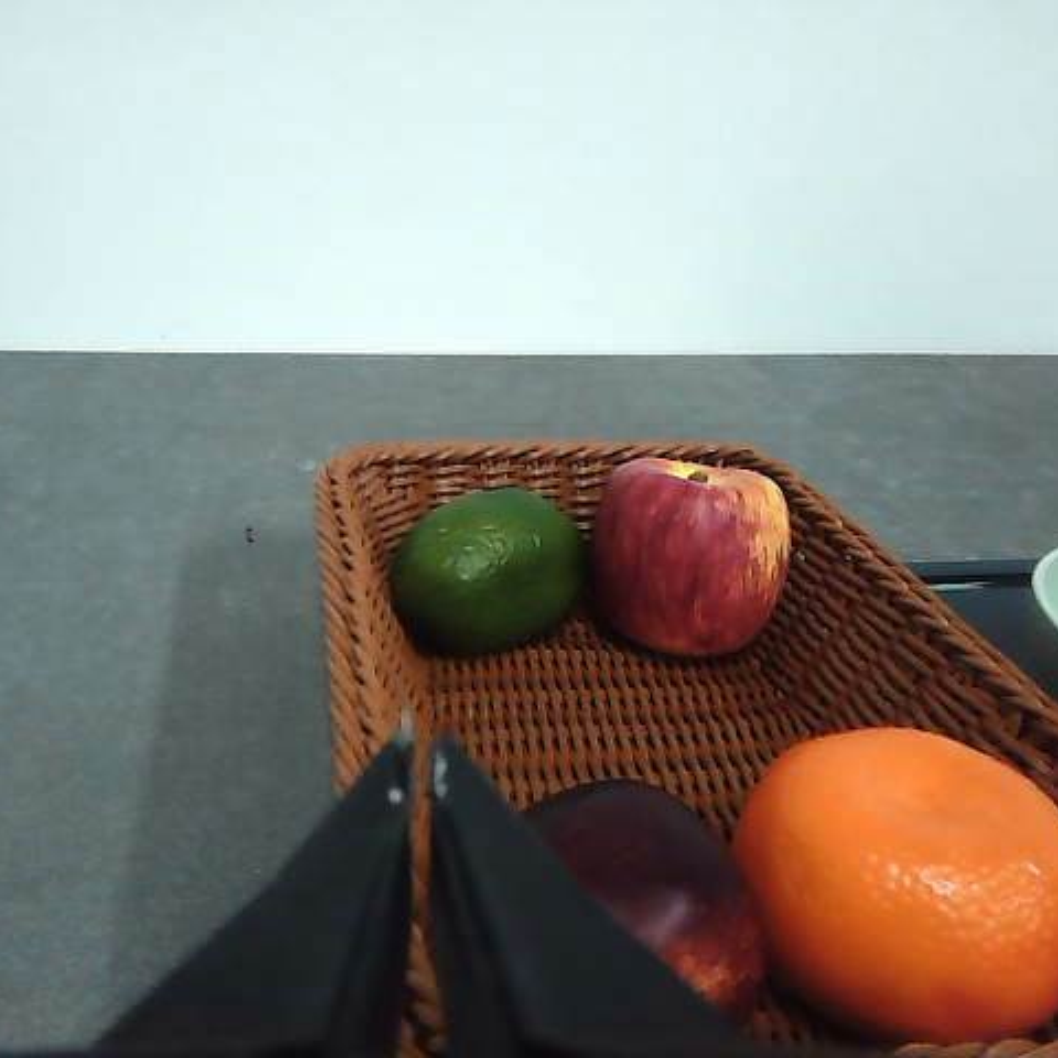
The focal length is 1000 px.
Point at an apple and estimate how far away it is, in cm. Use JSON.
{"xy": [693, 541], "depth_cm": 34.4}
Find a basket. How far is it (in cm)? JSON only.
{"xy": [858, 649], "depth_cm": 33.8}
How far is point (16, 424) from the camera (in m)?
0.590
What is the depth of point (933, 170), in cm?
72.6
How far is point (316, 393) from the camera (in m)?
0.662
